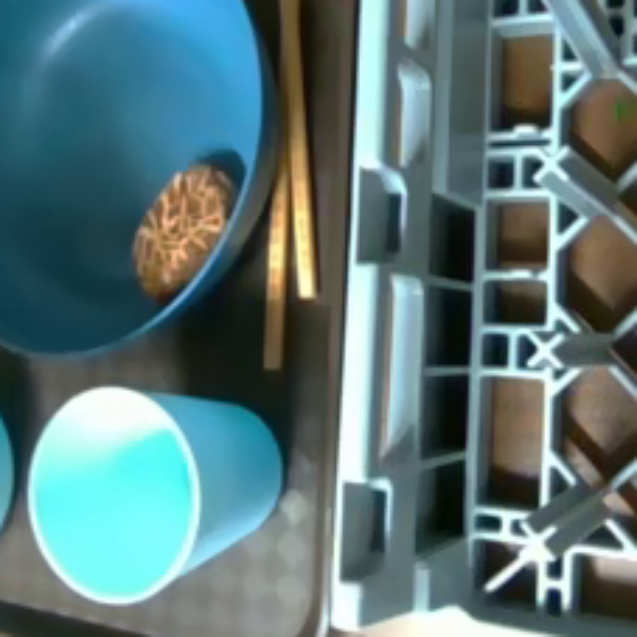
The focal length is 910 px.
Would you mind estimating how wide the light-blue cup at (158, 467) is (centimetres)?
9.6
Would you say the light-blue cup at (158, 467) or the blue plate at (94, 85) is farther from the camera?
blue plate
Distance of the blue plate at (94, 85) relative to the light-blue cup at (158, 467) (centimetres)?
19.3
